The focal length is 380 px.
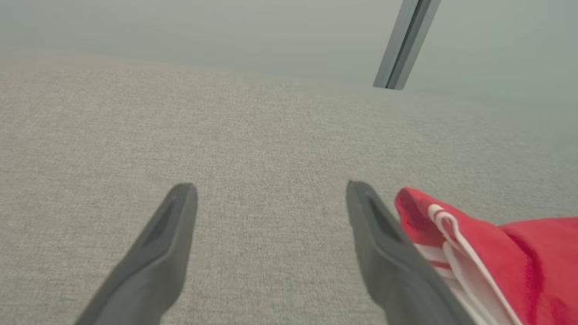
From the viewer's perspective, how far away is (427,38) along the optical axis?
69.7cm

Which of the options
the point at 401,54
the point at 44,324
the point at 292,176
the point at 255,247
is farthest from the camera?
the point at 401,54

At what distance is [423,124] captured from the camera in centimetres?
36.3

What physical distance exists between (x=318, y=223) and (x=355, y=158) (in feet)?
0.259

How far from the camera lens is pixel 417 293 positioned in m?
0.074

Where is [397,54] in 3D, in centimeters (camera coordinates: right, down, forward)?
(20.1, -20.2, 70.5)

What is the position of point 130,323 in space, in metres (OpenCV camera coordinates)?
(-0.027, 0.028, 0.066)

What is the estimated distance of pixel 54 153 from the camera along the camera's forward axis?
0.238 m

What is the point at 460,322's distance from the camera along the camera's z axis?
0.222ft

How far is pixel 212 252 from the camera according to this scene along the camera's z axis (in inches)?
7.91

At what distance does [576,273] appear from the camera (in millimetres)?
192

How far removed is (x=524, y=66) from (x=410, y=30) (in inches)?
10.14

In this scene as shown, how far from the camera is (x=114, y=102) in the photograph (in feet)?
0.992

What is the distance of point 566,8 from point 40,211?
855 mm

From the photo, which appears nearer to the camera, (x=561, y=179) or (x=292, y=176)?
(x=292, y=176)

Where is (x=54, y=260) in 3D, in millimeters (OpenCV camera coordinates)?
(-113, 48, 180)

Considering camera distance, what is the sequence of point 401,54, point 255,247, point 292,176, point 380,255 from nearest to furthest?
point 380,255
point 255,247
point 292,176
point 401,54

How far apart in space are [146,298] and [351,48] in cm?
66.6

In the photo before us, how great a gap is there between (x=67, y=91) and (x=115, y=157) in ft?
0.355

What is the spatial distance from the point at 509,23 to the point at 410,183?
23.14 inches

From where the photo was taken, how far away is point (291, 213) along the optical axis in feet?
0.762

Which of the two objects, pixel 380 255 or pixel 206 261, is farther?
pixel 206 261

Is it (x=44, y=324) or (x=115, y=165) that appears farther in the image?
(x=115, y=165)
